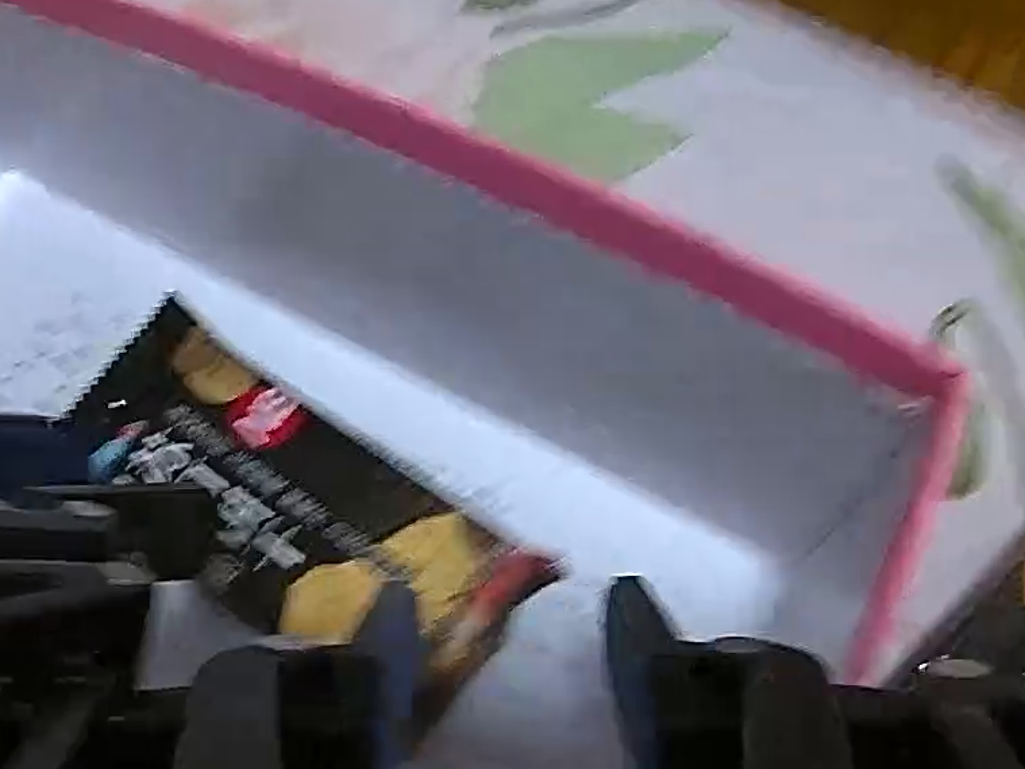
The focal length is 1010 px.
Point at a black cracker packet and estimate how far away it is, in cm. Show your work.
Position in the image: (320, 518)
Edge pixels: (232, 613), (355, 437)
Size in the image = sqrt((355 - 232)^2 + (613 - 437)^2) = 215 px
Actual size ≈ 5.3 cm
Depth = focal length * actual size / size in the image = 1010 * 5.3 / 215 = 24.9 cm
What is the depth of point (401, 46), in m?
0.325
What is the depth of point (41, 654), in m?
0.108
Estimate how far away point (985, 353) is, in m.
0.274
